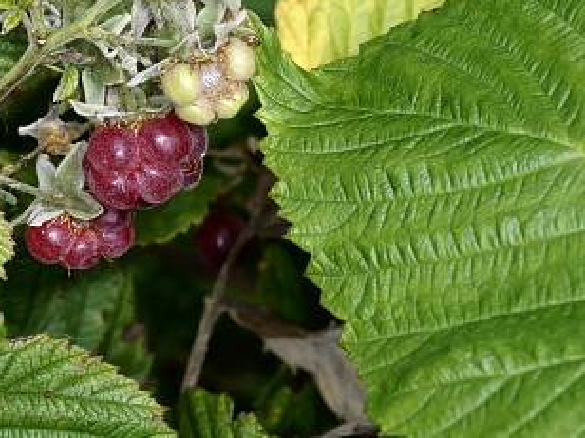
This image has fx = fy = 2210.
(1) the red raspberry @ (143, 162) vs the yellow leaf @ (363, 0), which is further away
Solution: The yellow leaf
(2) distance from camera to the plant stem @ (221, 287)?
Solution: About 29.6 cm
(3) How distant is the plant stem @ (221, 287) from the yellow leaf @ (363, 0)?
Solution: About 4.4 cm
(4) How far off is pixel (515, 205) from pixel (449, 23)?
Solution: About 2.5 cm
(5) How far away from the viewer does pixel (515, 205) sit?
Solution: About 25.3 cm
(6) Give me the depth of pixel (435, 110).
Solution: About 26.0 cm
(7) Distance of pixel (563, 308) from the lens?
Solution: About 24.7 cm
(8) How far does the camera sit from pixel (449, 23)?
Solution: About 26.6 cm
